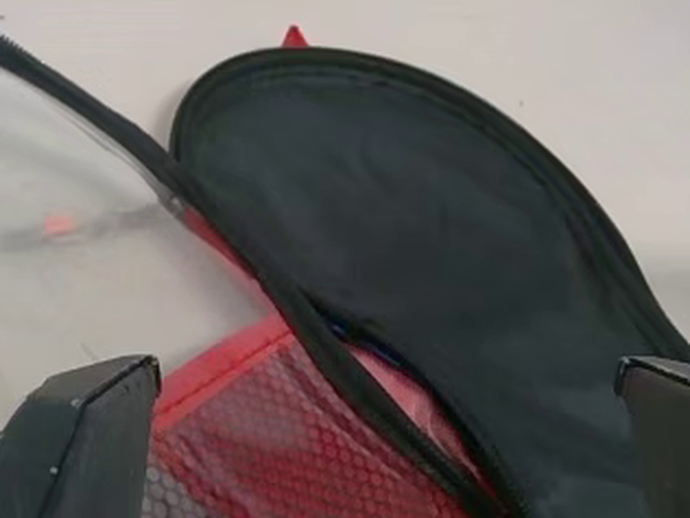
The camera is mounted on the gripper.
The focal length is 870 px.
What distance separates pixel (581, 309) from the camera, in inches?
13.0
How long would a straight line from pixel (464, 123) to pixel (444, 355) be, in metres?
0.168
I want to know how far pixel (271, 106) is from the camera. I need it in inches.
14.6
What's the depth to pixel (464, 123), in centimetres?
41.5
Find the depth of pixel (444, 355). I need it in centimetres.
27.8
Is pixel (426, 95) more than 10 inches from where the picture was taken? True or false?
True
